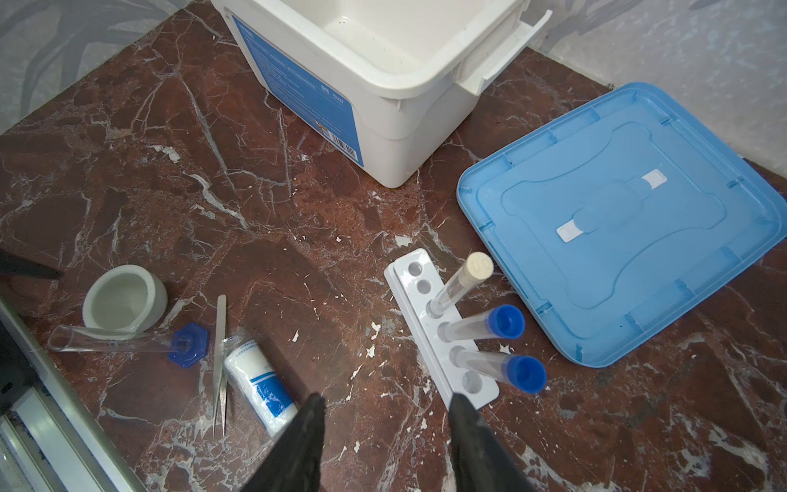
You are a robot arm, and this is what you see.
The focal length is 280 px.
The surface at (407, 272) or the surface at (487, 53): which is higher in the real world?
the surface at (487, 53)
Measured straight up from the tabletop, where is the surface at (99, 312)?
1.2 in
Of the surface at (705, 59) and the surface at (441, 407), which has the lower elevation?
the surface at (441, 407)
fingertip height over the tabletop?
8.2 in
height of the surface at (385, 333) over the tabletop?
0.0 in
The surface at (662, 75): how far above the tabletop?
0.7 in
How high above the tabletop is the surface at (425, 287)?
1.8 in
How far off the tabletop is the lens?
12.3 in
